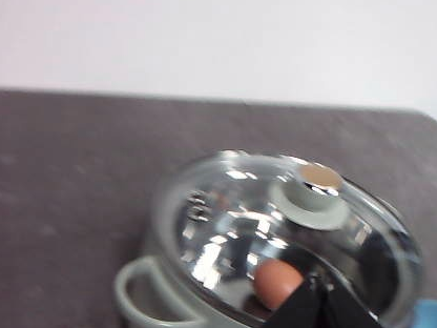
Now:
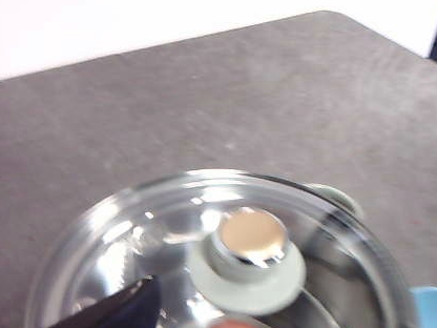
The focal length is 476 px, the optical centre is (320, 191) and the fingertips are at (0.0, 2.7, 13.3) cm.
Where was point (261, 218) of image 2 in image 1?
[328, 172]
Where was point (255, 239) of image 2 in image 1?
[320, 180]
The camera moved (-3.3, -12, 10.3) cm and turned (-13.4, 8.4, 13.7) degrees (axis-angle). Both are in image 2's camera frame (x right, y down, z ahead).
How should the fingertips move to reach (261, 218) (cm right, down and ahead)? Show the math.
In image 1: (328, 172)
Lens distortion: small
Corrected for the turn = (328, 172) rotated by (13.4, -8.4, -13.7) degrees = (238, 65)
Disparity in y = 65 - 218 = -153 px
Pixels from centre = 65 - 191 = -126 px
Depth = (focal length * move down - pixels from centre * move ahead) / disparity = (476 * (-12) - (-126) * 10.3) / (-153) = (-5712 - (-1297.8)) / (-153) = -4414.2 / (-153) = 28.9 cm
Right of the camera = (x - centre x) * depth / focal length = (261 - 320) * 28.9 / 476 = -3.6 cm
Down from the camera = (y - centre y) * depth / focal length = (218 - 191) * 28.9 / 476 = 1.6 cm
Offset = (right, down, depth) - fingertips = (-3.6, 1.6, 28.9) - (0.0, 2.7, 13.3) = (-3.6, -1.1, 15.6) cm
Would closing now pinch that exact spot? no
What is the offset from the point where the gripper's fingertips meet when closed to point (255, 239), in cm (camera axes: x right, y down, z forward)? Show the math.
In image 1: (320, 180)
Lens distortion: small
Corrected for the turn = (320, 180) rotated by (13.4, -8.4, -13.7) degrees = (232, 75)
Disparity in y = 75 - 239 = -164 px
Pixels from centre = 75 - 191 = -116 px
Depth = (focal length * move down - pixels from centre * move ahead) / disparity = (476 * (-12) - (-116) * 10.3) / (-164) = (-5712 - (-1194.8)) / (-164) = -4517.2 / (-164) = 27.5 cm
Right of the camera = (x - centre x) * depth / focal length = (255 - 320) * 27.5 / 476 = -3.8 cm
Down from the camera = (y - centre y) * depth / focal length = (239 - 191) * 27.5 / 476 = 2.8 cm
Offset = (right, down, depth) - fingertips = (-3.8, 2.8, 27.5) - (0.0, 2.7, 13.3) = (-3.8, 0.1, 14.2) cm
Would closing now pinch that exact spot? no
